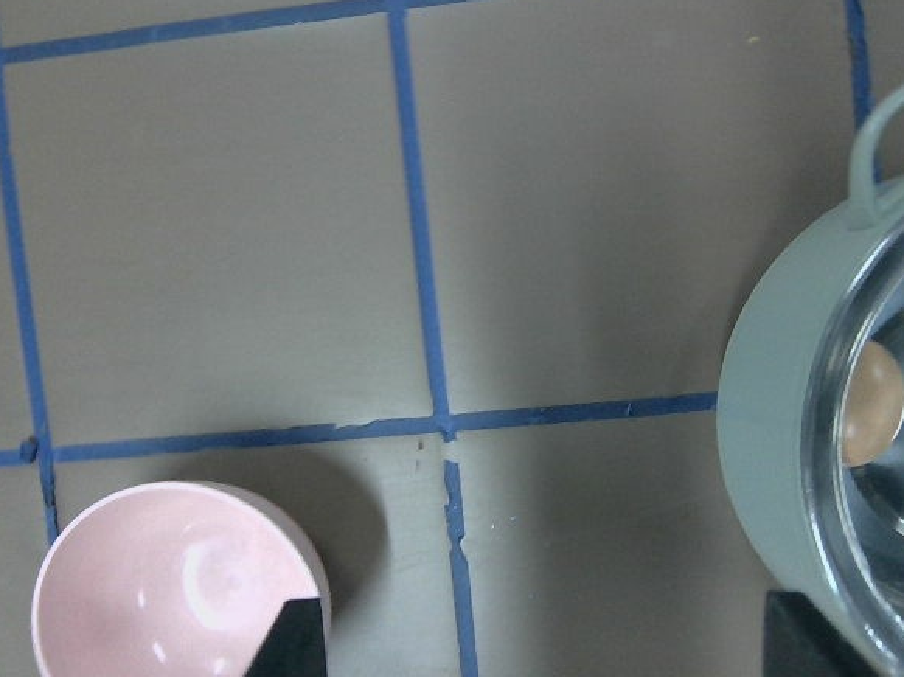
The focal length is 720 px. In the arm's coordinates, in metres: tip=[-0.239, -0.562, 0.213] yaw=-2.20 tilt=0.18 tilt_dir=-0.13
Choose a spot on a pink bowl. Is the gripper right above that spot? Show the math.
Pink bowl: at (165, 583)
Where the gripper would land: (548, 480)
Gap right in the picture ≈ -0.217 m
Gap up in the picture ≈ -0.054 m
Picture right, in the arm's axes = (cos(yaw), sin(yaw)) = (cos(-2.20), sin(-2.20)) = (-0.589, -0.808)
Picture up, in the arm's axes = (-sin(yaw), cos(yaw)) = (0.808, -0.589)
Move = gap right · picture right + gap up · picture up = -0.217 · (-0.589, -0.808) + (-0.054) · (0.808, -0.589) = (0.084, 0.207) m
Goal = tip + move = (-0.239, -0.562) + (0.084, 0.207) = (-0.155, -0.355) m
Distance to move = √(0.084² + 0.207²) = 0.223 m
Lined up (within 0.02 m)? 0.223 ≥ 0.02, so no
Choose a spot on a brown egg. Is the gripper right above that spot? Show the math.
Brown egg: at (876, 388)
Where the gripper would land: (548, 480)
Gap right in the picture ≈ 0.144 m
Gap up in the picture ≈ 0.048 m
Picture right, in the arm's axes = (cos(yaw), sin(yaw)) = (cos(-2.20), sin(-2.20)) = (-0.589, -0.808)
Picture up, in the arm's axes = (-sin(yaw), cos(yaw)) = (0.808, -0.589)
Move = gap right · picture right + gap up · picture up = 0.144 · (-0.589, -0.808) + 0.048 · (0.808, -0.589) = (-0.046, -0.145) m
Goal = tip + move = (-0.239, -0.562) + (-0.046, -0.145) = (-0.285, -0.707) m
Distance to move = √((-0.046)² + (-0.145)²) = 0.152 m
Lined up (within 0.02 m)? 0.152 ≥ 0.02, so no
